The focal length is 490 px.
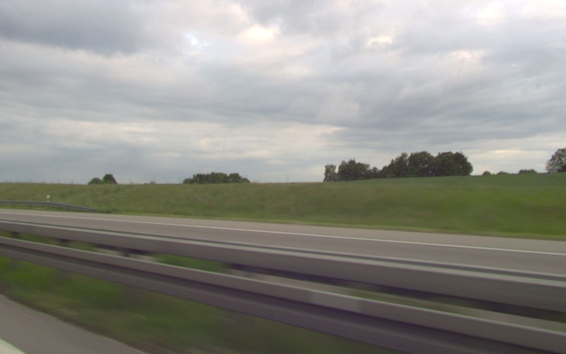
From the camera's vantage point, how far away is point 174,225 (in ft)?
83.5

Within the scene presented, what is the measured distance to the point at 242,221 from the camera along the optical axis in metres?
27.2

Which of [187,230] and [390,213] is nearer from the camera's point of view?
[187,230]

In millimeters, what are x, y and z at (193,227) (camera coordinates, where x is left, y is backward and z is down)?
(4324, -23945, 2394)

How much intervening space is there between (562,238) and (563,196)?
8.66 meters

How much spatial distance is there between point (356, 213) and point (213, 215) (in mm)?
10333

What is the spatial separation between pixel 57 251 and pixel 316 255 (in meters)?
6.47

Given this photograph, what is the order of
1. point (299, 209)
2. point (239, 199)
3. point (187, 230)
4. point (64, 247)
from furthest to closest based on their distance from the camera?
point (239, 199) → point (299, 209) → point (187, 230) → point (64, 247)

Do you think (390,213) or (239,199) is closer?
(390,213)

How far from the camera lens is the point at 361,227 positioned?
22.2m

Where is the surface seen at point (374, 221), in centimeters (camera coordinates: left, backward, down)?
(-461, -2450, 217)

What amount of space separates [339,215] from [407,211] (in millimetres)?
3920

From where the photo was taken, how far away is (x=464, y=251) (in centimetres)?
1393

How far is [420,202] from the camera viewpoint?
2615cm

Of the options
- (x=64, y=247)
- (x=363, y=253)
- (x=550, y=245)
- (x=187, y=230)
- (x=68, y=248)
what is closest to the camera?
(x=68, y=248)

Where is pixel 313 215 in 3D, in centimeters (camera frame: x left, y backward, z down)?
(-180, -2872, 219)

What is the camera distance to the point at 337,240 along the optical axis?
55.9ft

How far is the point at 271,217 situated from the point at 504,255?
56.7 feet

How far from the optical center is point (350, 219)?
25.7 metres

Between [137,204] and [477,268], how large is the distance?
3410 cm

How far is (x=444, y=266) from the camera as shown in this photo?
11249 mm

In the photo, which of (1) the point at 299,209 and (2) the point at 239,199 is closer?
(1) the point at 299,209

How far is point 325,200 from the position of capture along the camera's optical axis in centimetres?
3064
